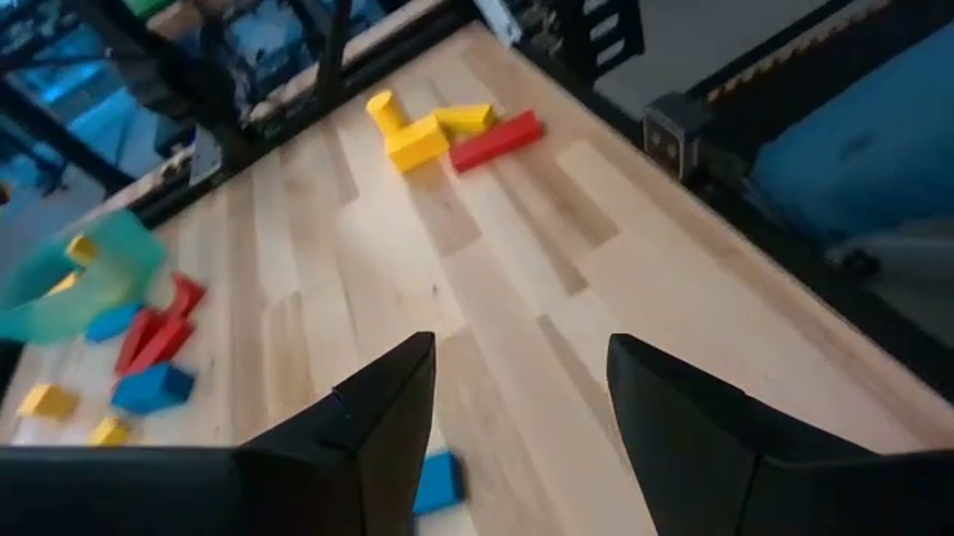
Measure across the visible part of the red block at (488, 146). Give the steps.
Actual span ~ 8.9 cm
Edge pixels: (452, 164), (539, 121)
Span in pixels = sqrt((539 - 452)**2 + (164 - 121)**2) = 97 px
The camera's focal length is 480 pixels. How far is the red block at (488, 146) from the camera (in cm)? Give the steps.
Distance from the camera = focal length * actual span / span in pixels = 480 * 8.9 / 97 = 44.0 cm
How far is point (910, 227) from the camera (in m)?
0.543
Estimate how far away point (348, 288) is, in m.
0.434
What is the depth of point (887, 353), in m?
0.238
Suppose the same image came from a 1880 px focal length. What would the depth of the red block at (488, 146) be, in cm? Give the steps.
Distance from the camera = focal length * actual span / span in pixels = 1880 * 8.9 / 97 = 172.5 cm
